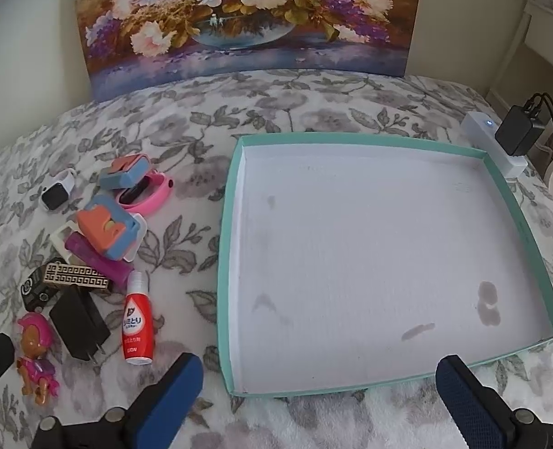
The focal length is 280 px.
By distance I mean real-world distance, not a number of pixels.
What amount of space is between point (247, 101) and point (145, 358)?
34.1cm

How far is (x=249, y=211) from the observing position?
257mm

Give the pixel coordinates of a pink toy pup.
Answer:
(36, 357)

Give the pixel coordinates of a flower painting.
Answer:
(247,12)

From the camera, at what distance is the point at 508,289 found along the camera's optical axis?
0.20 meters

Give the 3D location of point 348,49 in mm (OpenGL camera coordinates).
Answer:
(109, 309, -407)

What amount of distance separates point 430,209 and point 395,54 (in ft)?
1.09

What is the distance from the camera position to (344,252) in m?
0.23

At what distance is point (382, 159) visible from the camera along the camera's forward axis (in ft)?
0.96

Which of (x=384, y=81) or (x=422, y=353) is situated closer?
(x=422, y=353)

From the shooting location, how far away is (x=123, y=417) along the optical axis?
60mm

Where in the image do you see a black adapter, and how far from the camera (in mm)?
[516, 130], 249 mm

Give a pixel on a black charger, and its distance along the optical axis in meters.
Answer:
(80, 324), 0.178 meters

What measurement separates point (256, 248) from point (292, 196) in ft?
0.21

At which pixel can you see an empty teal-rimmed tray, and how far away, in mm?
(225, 244), 209 mm

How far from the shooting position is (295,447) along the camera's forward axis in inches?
5.69

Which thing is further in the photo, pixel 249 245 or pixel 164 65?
pixel 164 65

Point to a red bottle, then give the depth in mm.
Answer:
(135, 322), 186 mm

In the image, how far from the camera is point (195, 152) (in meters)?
0.31

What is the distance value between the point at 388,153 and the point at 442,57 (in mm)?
395

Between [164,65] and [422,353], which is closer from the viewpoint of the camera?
[422,353]

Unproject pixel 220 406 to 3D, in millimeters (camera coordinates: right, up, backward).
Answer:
(-44, -125, -165)

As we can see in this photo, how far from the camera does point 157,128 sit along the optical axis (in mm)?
358
